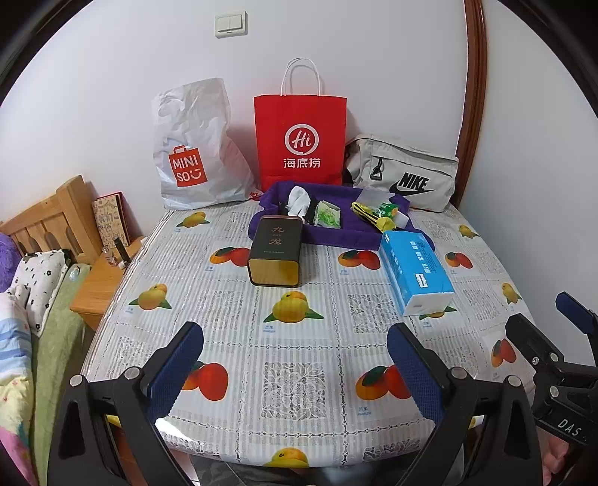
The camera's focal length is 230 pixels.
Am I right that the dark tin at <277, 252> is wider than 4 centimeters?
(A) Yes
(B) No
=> A
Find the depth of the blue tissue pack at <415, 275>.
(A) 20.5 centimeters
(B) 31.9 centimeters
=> B
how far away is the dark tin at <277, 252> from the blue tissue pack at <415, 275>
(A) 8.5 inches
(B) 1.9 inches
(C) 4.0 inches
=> A
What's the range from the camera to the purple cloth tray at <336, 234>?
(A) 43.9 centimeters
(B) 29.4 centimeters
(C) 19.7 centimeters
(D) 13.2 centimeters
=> A
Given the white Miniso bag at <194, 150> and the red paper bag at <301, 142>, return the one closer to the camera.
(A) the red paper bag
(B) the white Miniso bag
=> B
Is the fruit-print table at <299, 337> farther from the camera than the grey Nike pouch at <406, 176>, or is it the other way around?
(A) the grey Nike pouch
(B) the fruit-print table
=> A
